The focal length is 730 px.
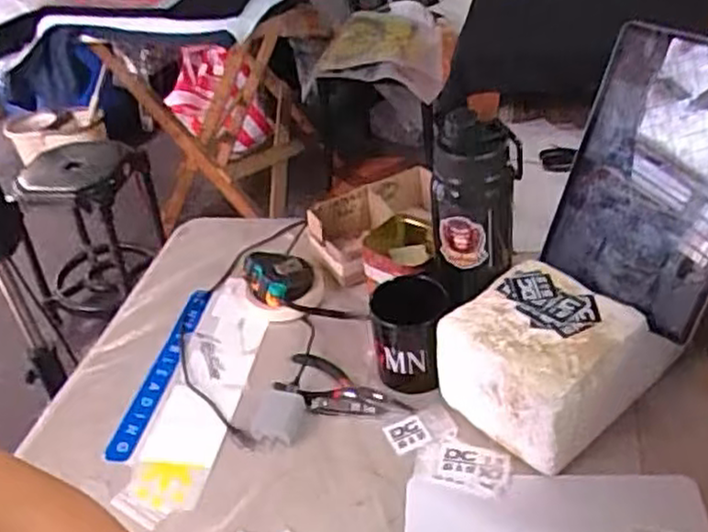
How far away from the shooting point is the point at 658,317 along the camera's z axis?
0.656 meters

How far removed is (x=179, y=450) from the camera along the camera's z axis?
73.5 centimetres

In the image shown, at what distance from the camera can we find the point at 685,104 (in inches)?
25.09

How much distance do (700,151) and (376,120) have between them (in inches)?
89.74

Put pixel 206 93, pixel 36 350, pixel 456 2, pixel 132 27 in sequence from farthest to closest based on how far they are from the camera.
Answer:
pixel 206 93 → pixel 456 2 → pixel 132 27 → pixel 36 350

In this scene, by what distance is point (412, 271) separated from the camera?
779mm

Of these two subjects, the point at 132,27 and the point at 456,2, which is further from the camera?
the point at 456,2

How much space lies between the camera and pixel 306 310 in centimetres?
87.6

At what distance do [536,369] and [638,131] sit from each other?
0.235 meters

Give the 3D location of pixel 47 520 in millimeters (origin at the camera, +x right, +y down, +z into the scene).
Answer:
(-150, 124, 358)

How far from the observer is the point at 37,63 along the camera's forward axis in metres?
1.769

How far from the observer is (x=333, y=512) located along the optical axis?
658 mm

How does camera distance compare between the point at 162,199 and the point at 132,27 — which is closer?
the point at 132,27

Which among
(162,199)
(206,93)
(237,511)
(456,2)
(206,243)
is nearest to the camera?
(237,511)

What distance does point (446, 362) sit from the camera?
71.9 centimetres

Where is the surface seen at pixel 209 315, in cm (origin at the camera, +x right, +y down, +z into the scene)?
(-17.6, 6.0, 89.1)

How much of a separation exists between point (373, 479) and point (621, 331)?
10.34 inches

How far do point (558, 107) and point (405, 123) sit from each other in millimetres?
1494

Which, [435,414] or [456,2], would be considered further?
[456,2]

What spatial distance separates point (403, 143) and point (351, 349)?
2.205 m

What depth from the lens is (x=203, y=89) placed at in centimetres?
285.0

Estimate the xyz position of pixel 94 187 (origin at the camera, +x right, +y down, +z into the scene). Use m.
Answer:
(-0.674, -0.204, 1.904)

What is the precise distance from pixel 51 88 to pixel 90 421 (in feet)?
3.984
